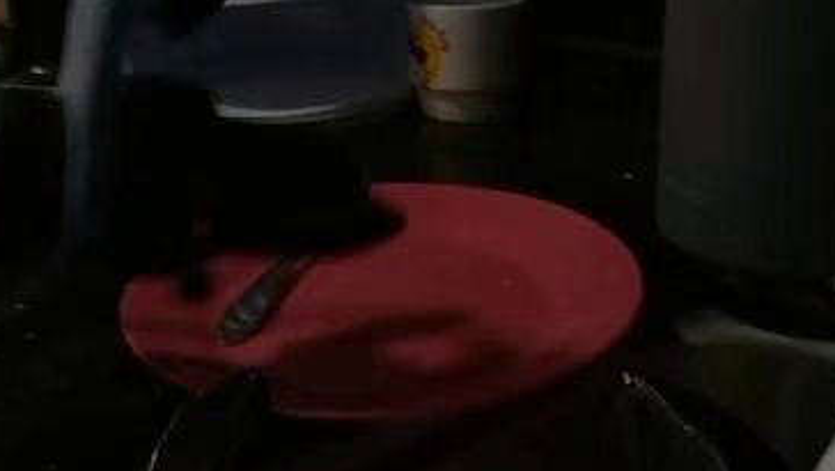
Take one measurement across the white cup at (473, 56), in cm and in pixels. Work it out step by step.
Physical span ≈ 7.2 cm
Opposite edges: (414, 56), (519, 56)
Apparent span = 519 - 414 = 105 px
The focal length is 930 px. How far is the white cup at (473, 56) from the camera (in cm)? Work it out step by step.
Depth = focal length × physical span / apparent span = 930 × 7.2 / 105 = 63.8 cm
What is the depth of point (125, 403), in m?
0.357
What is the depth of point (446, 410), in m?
0.321
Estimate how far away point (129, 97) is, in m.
0.287
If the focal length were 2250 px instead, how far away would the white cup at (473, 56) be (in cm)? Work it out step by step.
Depth = focal length × physical span / apparent span = 2250 × 7.2 / 105 = 154.3 cm
